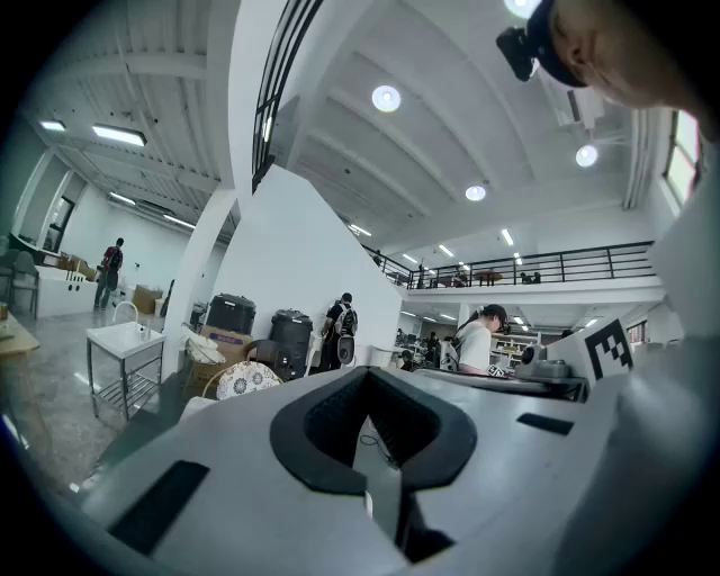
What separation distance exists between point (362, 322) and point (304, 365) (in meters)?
1.692

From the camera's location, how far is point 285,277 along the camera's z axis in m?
2.772

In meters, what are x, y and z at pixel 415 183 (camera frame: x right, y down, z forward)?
(1.847, -3.541, 5.208)

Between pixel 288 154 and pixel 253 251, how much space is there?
11.361 ft

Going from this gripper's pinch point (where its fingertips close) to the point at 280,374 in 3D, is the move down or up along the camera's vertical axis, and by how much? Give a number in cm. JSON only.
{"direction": "down", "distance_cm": 104.9}

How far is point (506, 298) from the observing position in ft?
11.848

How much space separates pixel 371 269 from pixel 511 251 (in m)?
6.666

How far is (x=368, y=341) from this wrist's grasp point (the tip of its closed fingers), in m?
3.809

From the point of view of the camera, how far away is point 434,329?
26.755 feet

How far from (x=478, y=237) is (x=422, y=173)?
11.255 feet

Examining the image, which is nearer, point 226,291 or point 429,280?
point 226,291

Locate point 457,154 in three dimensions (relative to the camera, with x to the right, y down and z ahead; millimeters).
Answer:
(2662, -3691, 3677)

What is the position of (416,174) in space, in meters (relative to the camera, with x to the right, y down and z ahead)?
(1.784, -3.644, 4.829)

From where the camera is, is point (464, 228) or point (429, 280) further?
point (429, 280)

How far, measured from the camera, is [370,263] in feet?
12.563

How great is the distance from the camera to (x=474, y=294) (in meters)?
4.412

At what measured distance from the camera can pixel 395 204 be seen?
6.382 meters

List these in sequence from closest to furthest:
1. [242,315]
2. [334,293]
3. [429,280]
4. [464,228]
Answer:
[242,315]
[334,293]
[464,228]
[429,280]

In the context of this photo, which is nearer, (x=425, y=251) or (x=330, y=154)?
(x=330, y=154)

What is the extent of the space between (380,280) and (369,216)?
463.0 centimetres

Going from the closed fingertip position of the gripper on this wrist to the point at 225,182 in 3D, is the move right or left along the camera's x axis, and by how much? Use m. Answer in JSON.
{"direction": "left", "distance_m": 1.588}

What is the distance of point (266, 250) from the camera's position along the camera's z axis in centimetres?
260.3

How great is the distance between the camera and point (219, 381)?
733 millimetres

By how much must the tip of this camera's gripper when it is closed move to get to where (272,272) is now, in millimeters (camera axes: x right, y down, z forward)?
(-1509, -280, 2550)

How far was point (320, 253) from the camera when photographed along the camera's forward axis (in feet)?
10.329

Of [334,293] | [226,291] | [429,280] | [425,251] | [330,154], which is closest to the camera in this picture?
[226,291]

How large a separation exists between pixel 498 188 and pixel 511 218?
3.454 feet
